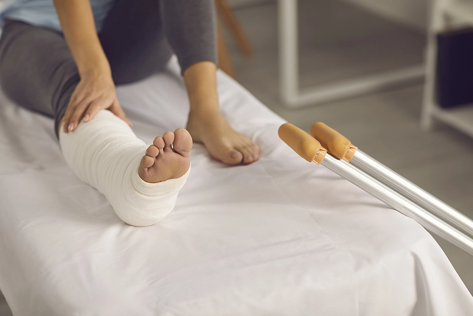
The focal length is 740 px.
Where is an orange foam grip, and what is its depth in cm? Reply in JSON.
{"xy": [300, 141], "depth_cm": 141.8}
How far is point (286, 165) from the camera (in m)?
1.583
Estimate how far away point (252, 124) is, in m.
1.784
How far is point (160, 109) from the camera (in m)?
1.916
